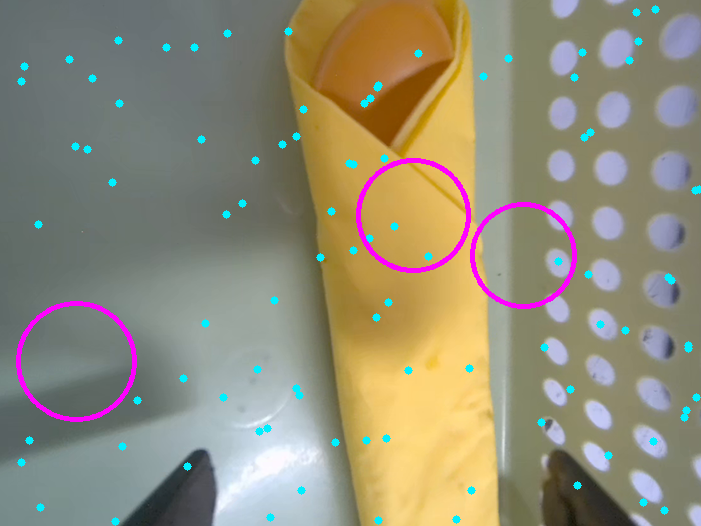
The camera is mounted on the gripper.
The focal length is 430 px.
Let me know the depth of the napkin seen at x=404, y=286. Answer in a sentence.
The estimated depth of the napkin seen at x=404, y=286 from the camera is 0.104 m.

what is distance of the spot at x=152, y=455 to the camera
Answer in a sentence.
The camera is separated from the spot at x=152, y=455 by 0.110 m.

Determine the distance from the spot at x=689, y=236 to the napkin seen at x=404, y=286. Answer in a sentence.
Measured in 3D, the distance from the spot at x=689, y=236 to the napkin seen at x=404, y=286 is 0.071 m.

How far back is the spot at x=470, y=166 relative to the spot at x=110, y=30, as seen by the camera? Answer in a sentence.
Compared with the spot at x=110, y=30, the spot at x=470, y=166 is farther from the lens by 0.026 m.

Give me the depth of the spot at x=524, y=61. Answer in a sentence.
The picture puts the spot at x=524, y=61 at a depth of 0.125 m.

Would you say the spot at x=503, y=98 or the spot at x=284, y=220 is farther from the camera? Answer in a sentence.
Comparing the spot at x=284, y=220 and the spot at x=503, y=98, the more distant object is the spot at x=503, y=98.

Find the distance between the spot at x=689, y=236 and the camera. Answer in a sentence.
The range from the camera to the spot at x=689, y=236 is 0.098 m.

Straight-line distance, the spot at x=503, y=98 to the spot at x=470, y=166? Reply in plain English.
Straight-line distance, the spot at x=503, y=98 to the spot at x=470, y=166: 0.036 m.

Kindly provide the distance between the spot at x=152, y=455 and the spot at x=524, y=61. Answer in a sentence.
From the spot at x=152, y=455 to the spot at x=524, y=61 it is 0.144 m.

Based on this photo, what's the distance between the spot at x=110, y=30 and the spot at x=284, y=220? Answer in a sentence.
The straight-line distance between the spot at x=110, y=30 and the spot at x=284, y=220 is 0.051 m.

